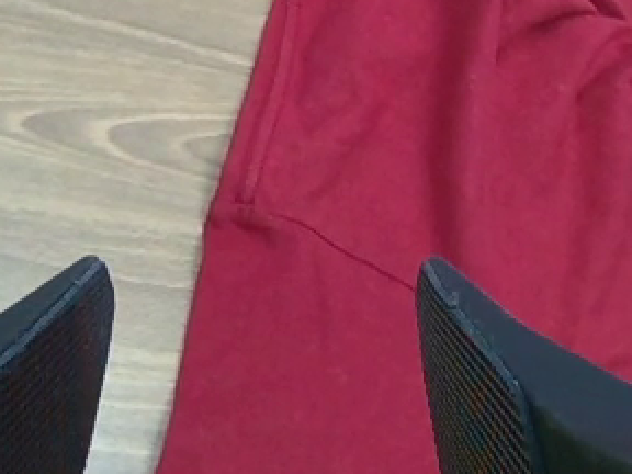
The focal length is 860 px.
how far the surface at (x=455, y=422) from the surface at (x=156, y=75)
A: 30 centimetres
B: 17 centimetres
Answer: A
Find the depth of the surface at (x=470, y=347).
A: 19 centimetres
B: 11 centimetres
C: 63 centimetres
D: 35 centimetres
Answer: B
So how far away from us is the surface at (x=156, y=75) in this picture?
A: 10 centimetres
B: 19 centimetres
C: 5 centimetres
D: 38 centimetres
Answer: D
Tell me if the surface at (x=455, y=422) is beyond 8 centimetres from the camera.
A: Yes
B: No
Answer: A
What depth would a depth sensor at the camera report for the surface at (x=323, y=303)?
A: 37 centimetres
B: 76 centimetres
Answer: A
Estimate the distance from the camera to the surface at (x=352, y=196).
A: 120 centimetres
B: 39 centimetres
C: 68 centimetres
D: 210 centimetres
Answer: B
depth of the surface at (x=275, y=137)
A: 122 centimetres
B: 68 centimetres
C: 38 centimetres
Answer: C
